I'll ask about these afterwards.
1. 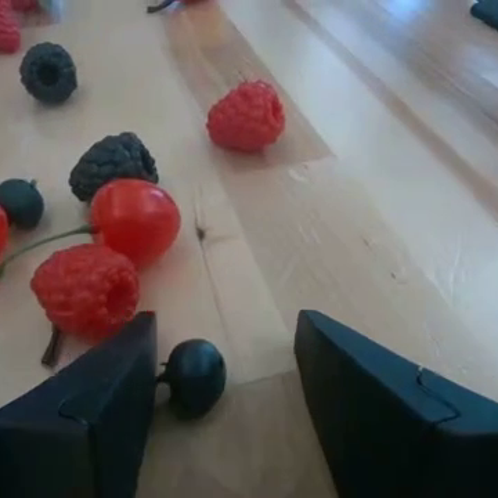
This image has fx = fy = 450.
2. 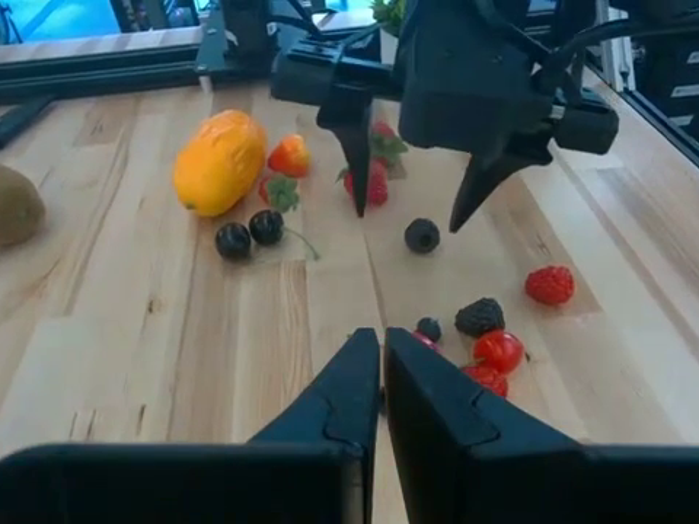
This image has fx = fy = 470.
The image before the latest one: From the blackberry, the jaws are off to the right as seen in the photo.
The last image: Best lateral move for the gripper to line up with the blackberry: right.
